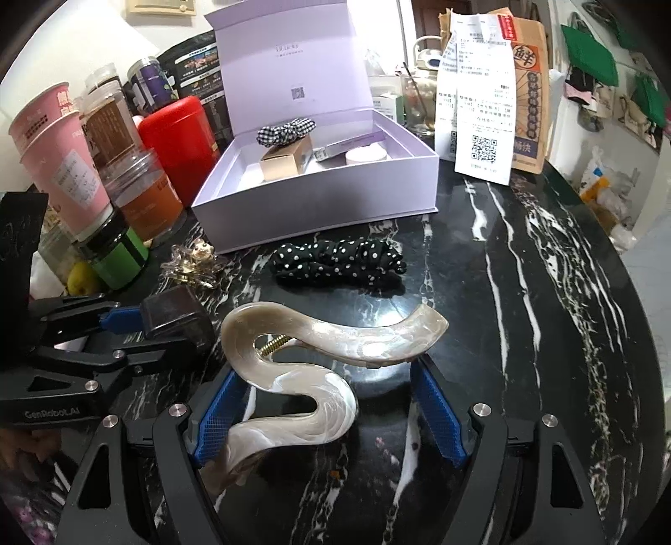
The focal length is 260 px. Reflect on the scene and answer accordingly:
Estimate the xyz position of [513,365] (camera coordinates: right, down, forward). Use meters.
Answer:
(0.113, 0.049, 0.125)

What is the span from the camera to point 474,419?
0.215ft

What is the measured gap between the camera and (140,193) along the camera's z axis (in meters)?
0.222

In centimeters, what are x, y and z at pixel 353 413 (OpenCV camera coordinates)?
(0.8, 4.3, 7.9)

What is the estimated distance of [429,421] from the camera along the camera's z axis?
3.32 inches

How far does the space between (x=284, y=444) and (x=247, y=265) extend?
0.169 meters

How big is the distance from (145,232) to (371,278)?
0.274m

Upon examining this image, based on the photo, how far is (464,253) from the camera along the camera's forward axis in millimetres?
189

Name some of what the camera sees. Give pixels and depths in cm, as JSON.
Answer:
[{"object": "tan carton", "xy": [287, 162], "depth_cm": 27.4}, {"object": "checked scrunchie", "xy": [285, 128], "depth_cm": 28.0}, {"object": "open lilac box", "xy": [327, 197], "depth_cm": 20.6}, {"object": "polka-dot scrunchie", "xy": [338, 264], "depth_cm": 17.7}]

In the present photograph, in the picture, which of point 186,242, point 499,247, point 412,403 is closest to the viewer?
point 412,403

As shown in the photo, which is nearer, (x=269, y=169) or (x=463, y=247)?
(x=463, y=247)

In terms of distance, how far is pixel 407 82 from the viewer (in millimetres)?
337

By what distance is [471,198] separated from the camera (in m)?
0.235

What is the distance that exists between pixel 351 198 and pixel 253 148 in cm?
24.4

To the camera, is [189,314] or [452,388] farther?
[189,314]

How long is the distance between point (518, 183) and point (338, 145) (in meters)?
0.240

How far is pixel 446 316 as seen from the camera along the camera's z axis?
157mm

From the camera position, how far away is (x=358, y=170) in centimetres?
19.1
